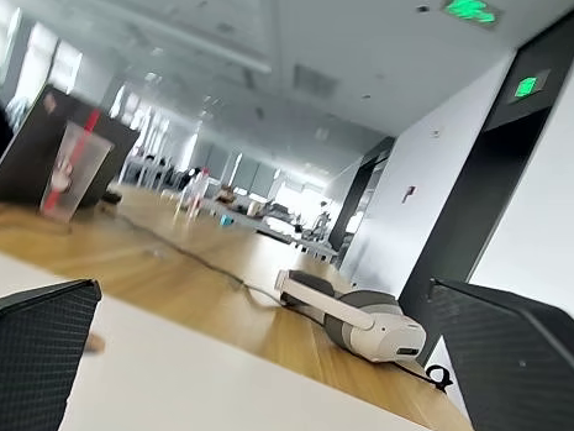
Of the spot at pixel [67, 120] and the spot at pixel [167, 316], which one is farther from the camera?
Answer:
My answer is the spot at pixel [67, 120].
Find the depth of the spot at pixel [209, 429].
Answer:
That's 11 inches.
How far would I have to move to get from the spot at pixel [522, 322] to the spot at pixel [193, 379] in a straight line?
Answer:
They're about 13 inches apart.
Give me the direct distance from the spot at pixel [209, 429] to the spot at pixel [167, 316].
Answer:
8 inches
